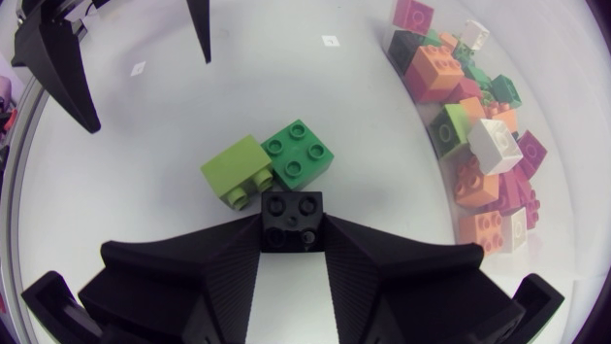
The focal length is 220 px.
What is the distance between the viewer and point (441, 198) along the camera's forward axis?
0.141 m

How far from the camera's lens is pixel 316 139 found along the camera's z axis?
0.123 m

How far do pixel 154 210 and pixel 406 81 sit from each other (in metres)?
0.217

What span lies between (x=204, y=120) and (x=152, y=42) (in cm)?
15.1

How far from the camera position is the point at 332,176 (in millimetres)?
139

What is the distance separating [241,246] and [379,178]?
10.5 cm

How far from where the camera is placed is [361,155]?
0.479 feet

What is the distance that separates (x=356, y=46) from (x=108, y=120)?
248mm

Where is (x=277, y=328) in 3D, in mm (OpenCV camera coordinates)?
(-15, 91, 104)

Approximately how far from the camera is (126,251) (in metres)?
0.037

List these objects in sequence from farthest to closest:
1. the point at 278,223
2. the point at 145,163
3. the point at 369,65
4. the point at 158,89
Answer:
the point at 369,65
the point at 158,89
the point at 145,163
the point at 278,223

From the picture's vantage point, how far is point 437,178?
146 mm

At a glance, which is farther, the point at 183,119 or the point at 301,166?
the point at 183,119

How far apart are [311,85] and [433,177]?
117 mm

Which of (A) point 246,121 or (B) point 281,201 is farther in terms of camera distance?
(A) point 246,121

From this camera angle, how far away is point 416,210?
0.137 m

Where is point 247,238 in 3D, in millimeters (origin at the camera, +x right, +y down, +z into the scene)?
(-21, 24, 76)

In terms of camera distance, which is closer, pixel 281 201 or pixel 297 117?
pixel 281 201

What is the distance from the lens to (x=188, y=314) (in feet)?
0.094

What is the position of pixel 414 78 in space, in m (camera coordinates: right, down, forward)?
(0.089, -0.074, 0.151)

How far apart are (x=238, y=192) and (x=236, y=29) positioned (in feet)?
0.593

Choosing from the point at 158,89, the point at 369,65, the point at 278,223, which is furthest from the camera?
the point at 369,65

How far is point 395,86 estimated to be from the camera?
174 mm
